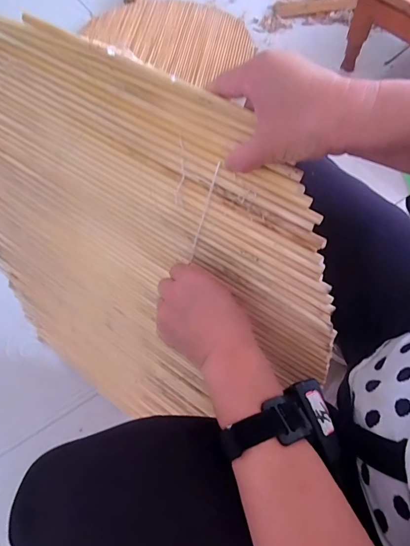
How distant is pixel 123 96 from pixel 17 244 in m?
0.375

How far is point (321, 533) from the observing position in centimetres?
22.8

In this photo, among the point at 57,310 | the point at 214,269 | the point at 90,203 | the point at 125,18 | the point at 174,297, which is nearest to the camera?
the point at 174,297

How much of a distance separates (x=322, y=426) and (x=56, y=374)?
607mm

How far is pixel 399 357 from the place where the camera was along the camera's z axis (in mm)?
361

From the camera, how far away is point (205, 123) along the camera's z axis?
31.9 cm

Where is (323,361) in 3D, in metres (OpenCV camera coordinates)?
(0.120, 0.089, 0.368)

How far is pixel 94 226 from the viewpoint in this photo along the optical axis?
474 mm

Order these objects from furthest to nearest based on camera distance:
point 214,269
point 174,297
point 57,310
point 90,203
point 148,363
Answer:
point 57,310, point 148,363, point 90,203, point 214,269, point 174,297

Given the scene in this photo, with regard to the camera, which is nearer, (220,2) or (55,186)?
(55,186)

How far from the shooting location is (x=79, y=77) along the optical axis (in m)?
0.372

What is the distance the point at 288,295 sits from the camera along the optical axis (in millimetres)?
353

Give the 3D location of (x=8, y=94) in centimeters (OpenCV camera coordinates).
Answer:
(-22.8, -20.7, 44.8)

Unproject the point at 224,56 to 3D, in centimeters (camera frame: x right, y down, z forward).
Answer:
(6.2, -67.8, 119.6)

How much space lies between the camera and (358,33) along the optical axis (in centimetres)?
104.4

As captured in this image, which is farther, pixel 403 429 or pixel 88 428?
pixel 88 428

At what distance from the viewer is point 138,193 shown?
404 millimetres

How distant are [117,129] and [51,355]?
0.554 meters

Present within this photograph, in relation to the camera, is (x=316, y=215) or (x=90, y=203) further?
(x=90, y=203)

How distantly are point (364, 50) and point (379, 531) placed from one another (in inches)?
52.16

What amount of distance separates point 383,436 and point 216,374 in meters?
0.159

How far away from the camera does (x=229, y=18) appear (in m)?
1.245

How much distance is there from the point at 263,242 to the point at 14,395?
2.138 ft
